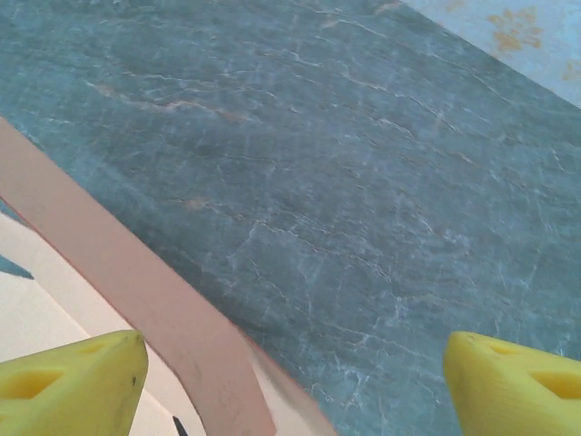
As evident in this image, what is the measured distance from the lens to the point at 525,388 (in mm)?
63

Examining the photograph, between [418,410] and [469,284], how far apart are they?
0.117 m

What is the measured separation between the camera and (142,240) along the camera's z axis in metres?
0.325

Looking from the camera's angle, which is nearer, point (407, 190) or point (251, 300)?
point (251, 300)

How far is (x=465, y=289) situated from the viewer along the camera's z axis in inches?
12.58

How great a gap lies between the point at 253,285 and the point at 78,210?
7.70 inches

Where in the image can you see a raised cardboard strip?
[136,282]

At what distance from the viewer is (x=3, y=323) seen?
288 millimetres

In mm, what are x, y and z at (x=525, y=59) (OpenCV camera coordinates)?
(252, -170, 383)

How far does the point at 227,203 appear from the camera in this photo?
338mm

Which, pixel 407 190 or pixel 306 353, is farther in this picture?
pixel 407 190

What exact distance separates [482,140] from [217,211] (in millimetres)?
281

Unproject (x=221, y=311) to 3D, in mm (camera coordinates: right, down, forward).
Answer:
(-63, 83, 308)

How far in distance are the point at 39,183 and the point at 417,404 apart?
11.91 inches

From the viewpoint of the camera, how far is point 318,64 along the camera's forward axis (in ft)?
1.282

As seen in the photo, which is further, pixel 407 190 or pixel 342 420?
pixel 407 190

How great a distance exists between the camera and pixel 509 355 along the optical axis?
0.248 ft

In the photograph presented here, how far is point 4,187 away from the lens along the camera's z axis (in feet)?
0.406
